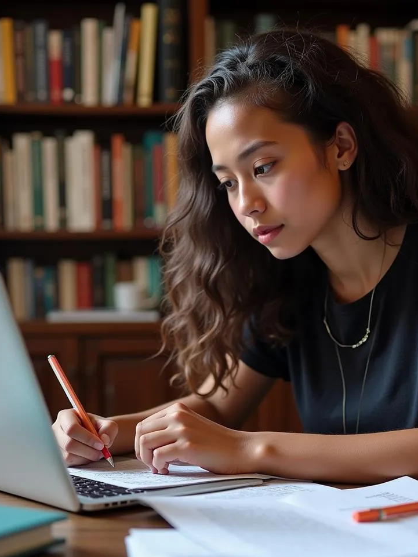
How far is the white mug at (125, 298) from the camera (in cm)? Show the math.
Edges: (127, 281), (127, 311)
Real span ≈ 10.1 cm
Apparent span = 311 - 281 = 30 px
Focal length ≈ 790 px
Depth = focal length · real span / apparent span = 790 · 10.1 / 30 = 266.0 cm
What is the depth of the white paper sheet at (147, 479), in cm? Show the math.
Edges: (68, 468), (266, 478)
Real span ≈ 25.3 cm
Apparent span = √((266 - 68)² + (478 - 468)²) = 198 px
Depth = focal length · real span / apparent span = 790 · 25.3 / 198 = 100.9 cm
